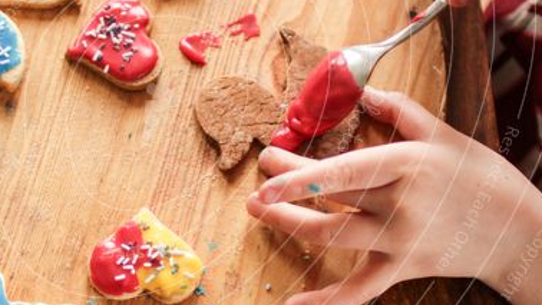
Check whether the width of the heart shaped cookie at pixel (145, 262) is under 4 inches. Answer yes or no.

Yes.

